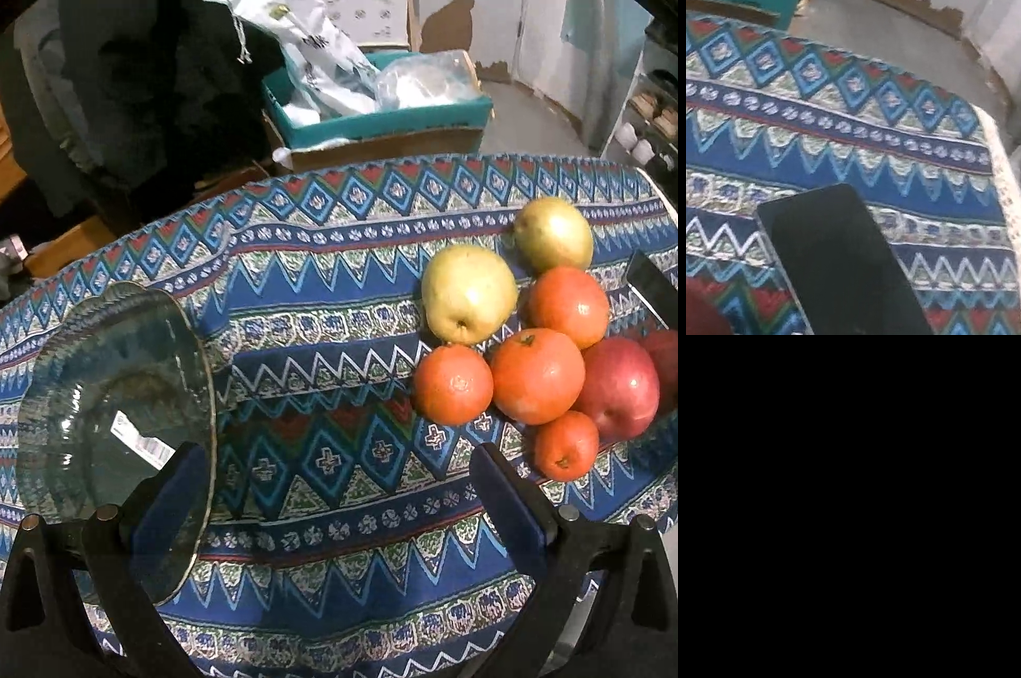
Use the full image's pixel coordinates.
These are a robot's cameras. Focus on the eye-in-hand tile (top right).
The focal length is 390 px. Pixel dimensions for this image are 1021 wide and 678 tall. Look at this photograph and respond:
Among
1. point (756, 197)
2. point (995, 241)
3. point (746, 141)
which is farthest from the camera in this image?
point (995, 241)

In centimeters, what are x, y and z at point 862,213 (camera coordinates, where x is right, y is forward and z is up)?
(0.6, 24.4, -2.8)

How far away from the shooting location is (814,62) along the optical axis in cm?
30.8

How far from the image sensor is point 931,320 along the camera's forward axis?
225 mm

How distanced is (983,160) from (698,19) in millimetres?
260

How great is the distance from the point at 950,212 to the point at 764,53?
182 millimetres

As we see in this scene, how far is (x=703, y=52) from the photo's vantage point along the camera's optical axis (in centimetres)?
26.9

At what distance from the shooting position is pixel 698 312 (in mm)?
116

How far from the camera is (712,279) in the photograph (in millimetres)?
182

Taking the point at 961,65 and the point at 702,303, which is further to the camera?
the point at 961,65

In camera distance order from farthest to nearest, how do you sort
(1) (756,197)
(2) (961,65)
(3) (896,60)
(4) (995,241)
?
(2) (961,65) → (3) (896,60) → (4) (995,241) → (1) (756,197)

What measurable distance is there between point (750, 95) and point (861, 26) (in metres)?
1.201

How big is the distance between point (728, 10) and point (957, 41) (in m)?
1.530

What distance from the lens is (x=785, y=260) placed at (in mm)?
200

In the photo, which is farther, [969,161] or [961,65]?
[961,65]

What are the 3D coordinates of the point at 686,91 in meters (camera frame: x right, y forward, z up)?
(-0.111, 0.249, 0.056)

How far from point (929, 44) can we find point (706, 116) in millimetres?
1462

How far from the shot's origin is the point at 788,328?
0.184 m

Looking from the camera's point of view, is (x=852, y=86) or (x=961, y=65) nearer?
(x=852, y=86)

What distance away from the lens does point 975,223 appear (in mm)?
285

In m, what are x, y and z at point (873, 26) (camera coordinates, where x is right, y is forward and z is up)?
(0.111, 1.416, 0.532)

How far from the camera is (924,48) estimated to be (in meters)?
1.497

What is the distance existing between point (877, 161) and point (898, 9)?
157.1 centimetres
